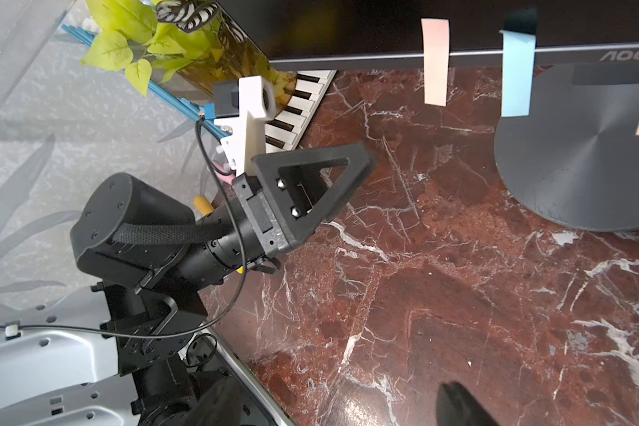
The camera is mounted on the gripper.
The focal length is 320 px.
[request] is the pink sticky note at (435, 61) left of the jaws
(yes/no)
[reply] No
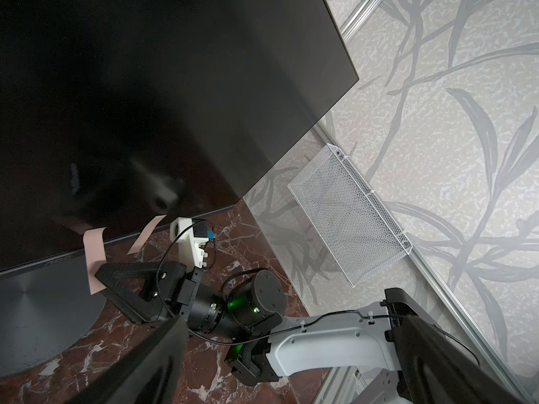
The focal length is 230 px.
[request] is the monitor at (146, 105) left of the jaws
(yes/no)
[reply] Yes
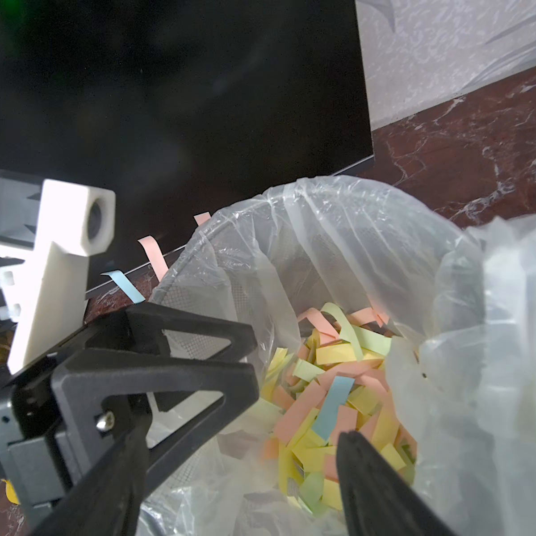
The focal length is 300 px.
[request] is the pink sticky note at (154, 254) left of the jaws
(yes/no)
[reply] Yes
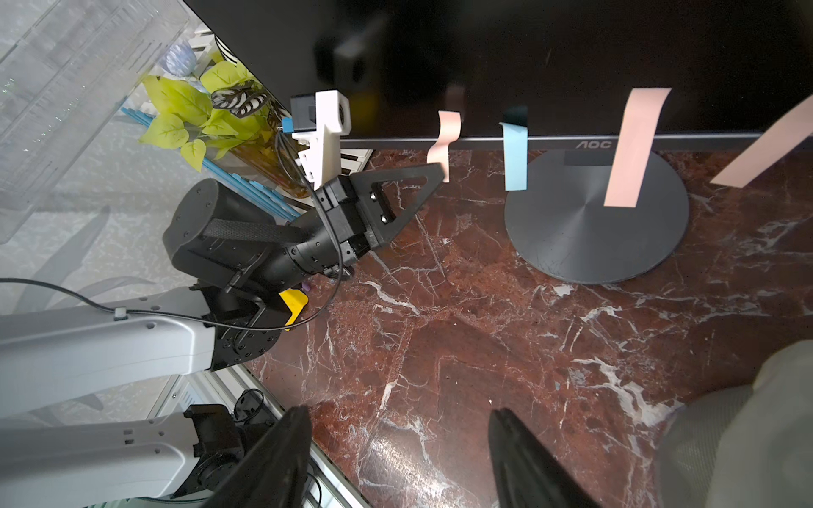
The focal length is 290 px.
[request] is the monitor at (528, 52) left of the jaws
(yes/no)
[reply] No
